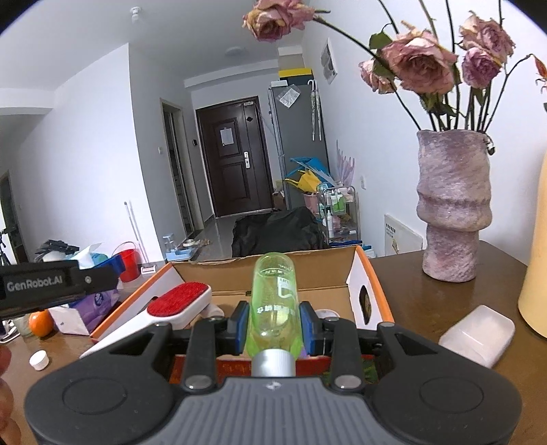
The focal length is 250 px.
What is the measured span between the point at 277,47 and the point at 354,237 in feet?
10.598

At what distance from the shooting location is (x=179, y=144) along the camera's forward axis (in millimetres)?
3712

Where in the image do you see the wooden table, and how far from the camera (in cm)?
(410, 291), 36.4 cm

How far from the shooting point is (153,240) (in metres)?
2.667

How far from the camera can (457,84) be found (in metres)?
0.224

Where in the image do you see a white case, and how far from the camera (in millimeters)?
[477,334], 187 millimeters

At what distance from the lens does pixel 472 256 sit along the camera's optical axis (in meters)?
0.328

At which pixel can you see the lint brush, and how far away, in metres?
(178, 303), 0.298 metres

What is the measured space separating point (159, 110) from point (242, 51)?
160.5 cm

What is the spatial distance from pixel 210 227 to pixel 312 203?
2.166 meters

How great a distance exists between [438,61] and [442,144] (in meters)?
0.171

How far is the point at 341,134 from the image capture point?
2007 millimetres

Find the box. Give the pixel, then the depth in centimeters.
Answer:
[308,265], 41.0 centimeters

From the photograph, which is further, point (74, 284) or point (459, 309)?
point (459, 309)

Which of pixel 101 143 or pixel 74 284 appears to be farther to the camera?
pixel 101 143

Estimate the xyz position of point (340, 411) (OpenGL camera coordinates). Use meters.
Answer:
(0.014, -0.036, -0.046)

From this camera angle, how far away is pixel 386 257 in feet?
1.610

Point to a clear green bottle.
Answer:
[274,298]

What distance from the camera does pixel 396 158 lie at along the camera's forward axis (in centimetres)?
108.3

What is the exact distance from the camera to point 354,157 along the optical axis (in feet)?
5.900

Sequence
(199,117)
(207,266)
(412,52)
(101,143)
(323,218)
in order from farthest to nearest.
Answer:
(199,117) > (101,143) > (323,218) > (207,266) > (412,52)

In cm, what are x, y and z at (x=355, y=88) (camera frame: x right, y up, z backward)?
(52.5, 104.2, -137.5)
